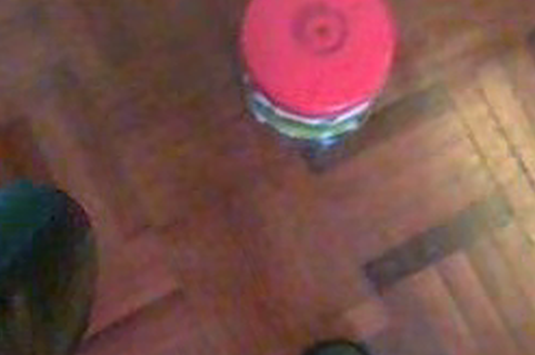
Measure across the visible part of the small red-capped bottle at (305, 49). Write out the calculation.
Real size: about 10.1 cm
Endpoints: (239, 33), (390, 71)
Size in pixels = sqrt((390 - 239)^2 + (71 - 33)^2) = 156 px
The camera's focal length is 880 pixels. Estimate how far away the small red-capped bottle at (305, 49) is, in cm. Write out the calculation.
Distance = focal length * real size / size in pixels = 880 * 10.1 / 156 = 57.0 cm
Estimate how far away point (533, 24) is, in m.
0.695
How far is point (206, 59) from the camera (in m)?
0.678
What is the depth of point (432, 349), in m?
0.666
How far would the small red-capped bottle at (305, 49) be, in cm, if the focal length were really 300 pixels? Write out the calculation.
Distance = focal length * real size / size in pixels = 300 * 10.1 / 156 = 19.4 cm
